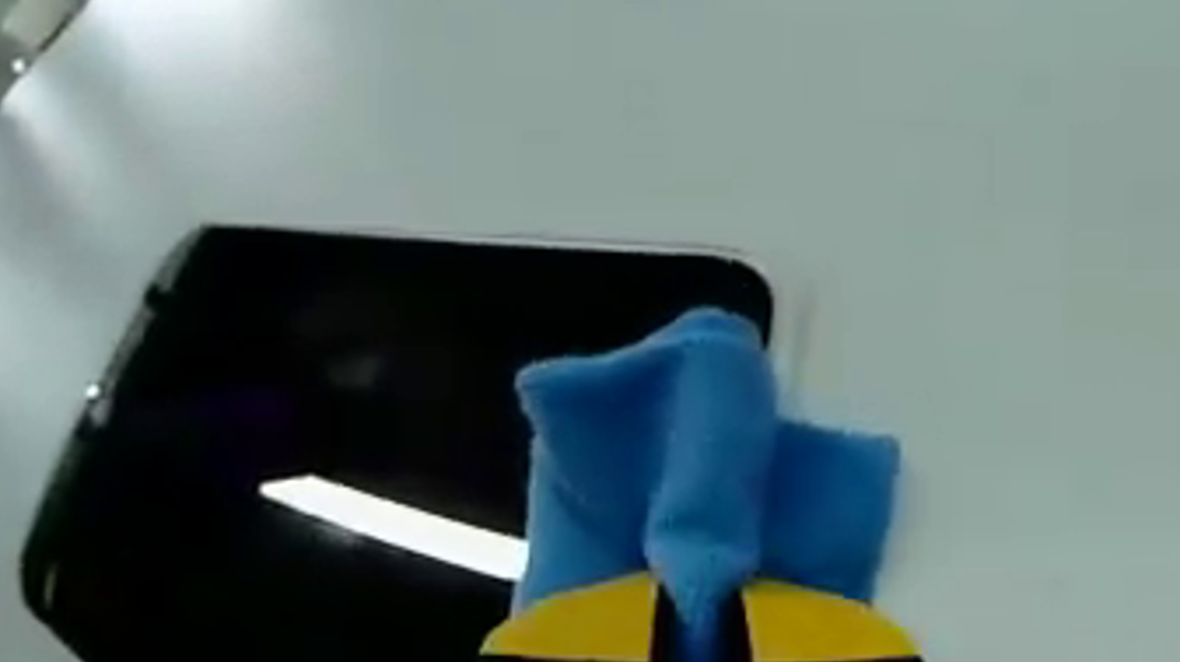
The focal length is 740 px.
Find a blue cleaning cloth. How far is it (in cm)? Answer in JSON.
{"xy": [670, 471], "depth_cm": 12.0}
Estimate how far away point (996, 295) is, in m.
0.162
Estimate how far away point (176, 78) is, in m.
0.356
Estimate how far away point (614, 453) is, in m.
0.126
